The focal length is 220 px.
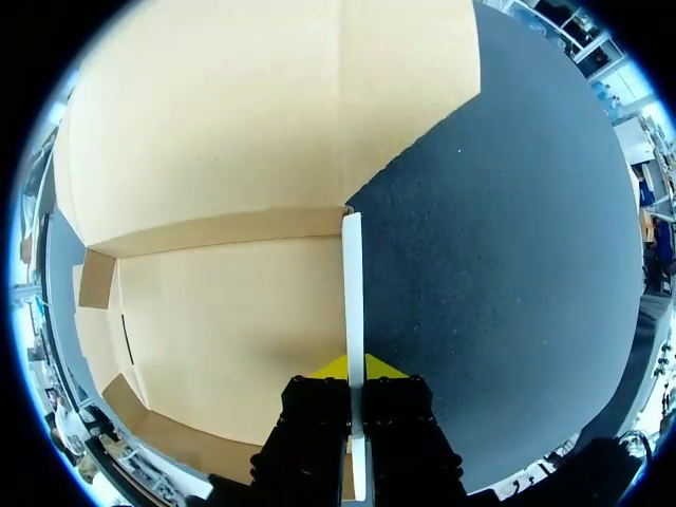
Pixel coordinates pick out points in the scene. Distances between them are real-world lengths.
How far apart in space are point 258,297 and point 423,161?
11.0 cm

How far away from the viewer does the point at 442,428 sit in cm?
10.9

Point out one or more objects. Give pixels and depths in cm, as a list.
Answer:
- side wall (351, 286): 6.9 cm

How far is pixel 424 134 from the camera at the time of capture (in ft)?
0.338

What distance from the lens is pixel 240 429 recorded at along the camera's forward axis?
0.108 meters

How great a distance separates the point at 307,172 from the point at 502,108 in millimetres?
150

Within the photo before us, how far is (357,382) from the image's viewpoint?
2.80 inches

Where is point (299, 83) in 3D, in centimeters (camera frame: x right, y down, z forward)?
(-3.5, -11.9, 10.1)

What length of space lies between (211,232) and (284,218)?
4.5cm

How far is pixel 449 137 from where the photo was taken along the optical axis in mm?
103

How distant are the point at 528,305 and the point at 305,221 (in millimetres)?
140

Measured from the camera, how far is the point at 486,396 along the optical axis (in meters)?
0.108

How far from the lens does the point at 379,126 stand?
10.3cm

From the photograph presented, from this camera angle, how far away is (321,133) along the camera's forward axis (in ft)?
0.337

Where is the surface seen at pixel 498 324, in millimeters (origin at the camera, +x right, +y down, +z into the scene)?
(83, 31, 107)
